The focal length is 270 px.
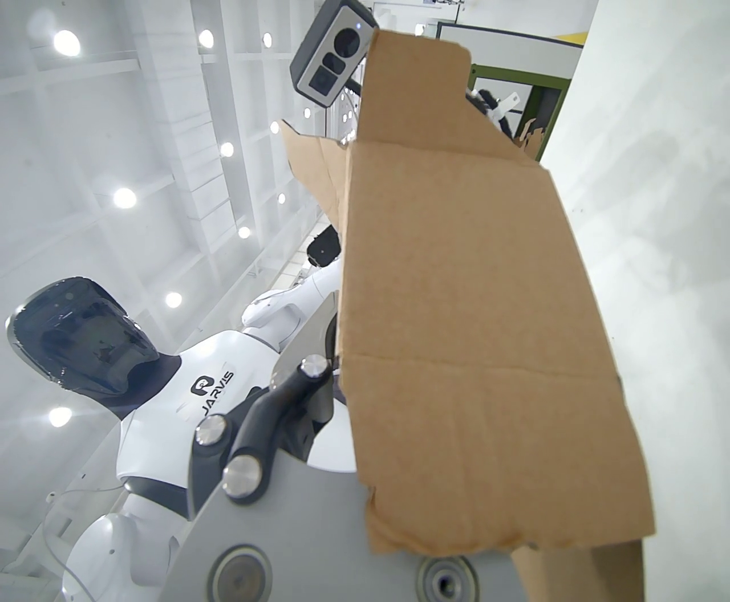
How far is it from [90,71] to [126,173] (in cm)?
122.4

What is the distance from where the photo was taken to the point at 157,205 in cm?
417.9

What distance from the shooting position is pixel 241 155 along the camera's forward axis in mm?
5106

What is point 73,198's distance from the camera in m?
3.00

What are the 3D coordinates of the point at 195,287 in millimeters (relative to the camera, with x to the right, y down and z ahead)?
(-2902, 27, 4886)

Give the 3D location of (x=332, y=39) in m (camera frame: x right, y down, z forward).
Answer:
(-0.014, -0.162, 0.170)

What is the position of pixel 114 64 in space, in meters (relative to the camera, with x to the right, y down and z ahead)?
(-2.924, -2.688, 2.988)

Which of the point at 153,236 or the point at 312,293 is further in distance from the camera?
the point at 153,236

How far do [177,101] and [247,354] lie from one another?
506.8cm

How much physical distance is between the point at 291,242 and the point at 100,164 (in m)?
4.12

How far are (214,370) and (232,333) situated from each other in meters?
0.11

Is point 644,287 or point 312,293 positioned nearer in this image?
point 644,287

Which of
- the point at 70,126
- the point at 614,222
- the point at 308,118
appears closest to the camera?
the point at 614,222

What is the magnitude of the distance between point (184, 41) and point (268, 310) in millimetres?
5216

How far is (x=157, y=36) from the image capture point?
3272mm

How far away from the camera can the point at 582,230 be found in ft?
1.20

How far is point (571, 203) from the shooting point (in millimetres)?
401

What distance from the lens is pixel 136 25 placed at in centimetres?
306.2

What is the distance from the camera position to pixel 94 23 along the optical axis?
263.7cm

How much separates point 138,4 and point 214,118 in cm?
188.7

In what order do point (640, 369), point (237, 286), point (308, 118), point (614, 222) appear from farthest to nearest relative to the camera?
point (308, 118) > point (237, 286) > point (614, 222) > point (640, 369)

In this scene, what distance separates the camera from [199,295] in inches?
195.32

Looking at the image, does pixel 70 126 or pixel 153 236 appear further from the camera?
pixel 153 236
